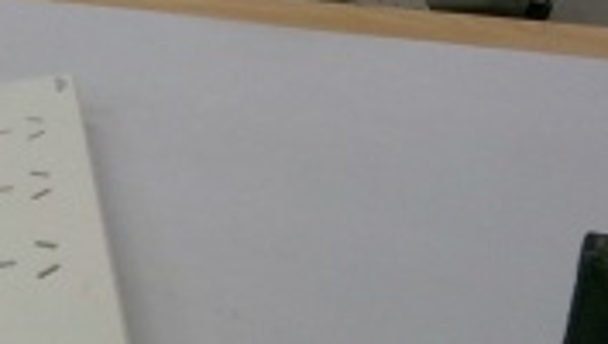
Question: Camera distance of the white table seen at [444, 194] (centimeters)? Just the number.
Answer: 30.9

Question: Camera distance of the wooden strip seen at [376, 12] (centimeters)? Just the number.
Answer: 52.2

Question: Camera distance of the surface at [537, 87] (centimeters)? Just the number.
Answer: 38.8

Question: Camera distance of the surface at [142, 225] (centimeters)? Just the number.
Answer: 28.3

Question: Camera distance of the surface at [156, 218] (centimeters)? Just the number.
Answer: 28.7

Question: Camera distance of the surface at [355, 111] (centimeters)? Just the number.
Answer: 36.5

